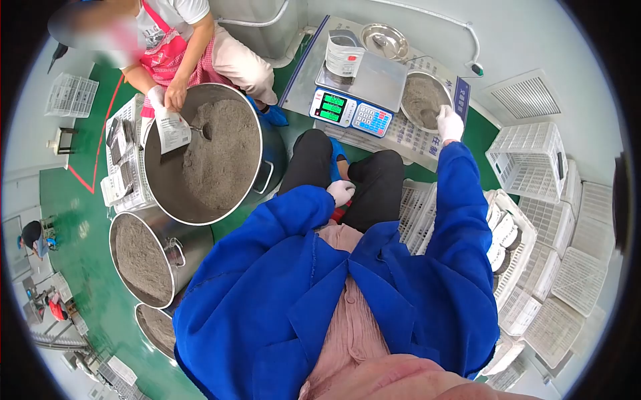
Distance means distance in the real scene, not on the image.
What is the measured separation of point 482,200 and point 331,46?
510 millimetres

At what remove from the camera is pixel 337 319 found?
213 millimetres

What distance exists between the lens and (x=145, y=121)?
0.61 metres

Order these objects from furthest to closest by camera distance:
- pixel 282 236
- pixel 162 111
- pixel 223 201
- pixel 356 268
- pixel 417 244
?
1. pixel 223 201
2. pixel 417 244
3. pixel 162 111
4. pixel 282 236
5. pixel 356 268

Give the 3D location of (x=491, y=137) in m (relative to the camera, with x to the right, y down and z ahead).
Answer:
(1.335, -0.502, 1.066)

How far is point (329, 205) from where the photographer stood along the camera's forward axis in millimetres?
530

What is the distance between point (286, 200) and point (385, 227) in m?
0.29

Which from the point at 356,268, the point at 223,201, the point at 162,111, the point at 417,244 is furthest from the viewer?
the point at 223,201

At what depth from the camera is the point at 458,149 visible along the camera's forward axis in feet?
1.33

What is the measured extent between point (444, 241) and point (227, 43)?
90.6cm

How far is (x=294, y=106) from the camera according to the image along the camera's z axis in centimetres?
71.8

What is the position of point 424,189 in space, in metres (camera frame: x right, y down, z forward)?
(0.513, -0.069, 0.870)

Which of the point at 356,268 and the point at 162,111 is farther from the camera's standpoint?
the point at 162,111

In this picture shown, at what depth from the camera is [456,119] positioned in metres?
0.44

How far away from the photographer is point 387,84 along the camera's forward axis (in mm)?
597

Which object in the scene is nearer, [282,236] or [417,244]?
[282,236]

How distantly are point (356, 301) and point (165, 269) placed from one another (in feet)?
2.85

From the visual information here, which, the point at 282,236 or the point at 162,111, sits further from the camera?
the point at 162,111

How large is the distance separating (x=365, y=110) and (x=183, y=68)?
0.64 metres

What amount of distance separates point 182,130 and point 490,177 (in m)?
1.92

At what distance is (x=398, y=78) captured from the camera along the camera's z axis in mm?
591

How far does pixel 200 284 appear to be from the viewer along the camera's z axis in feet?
0.72

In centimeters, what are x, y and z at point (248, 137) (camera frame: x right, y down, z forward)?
(-29.4, -28.5, 82.2)
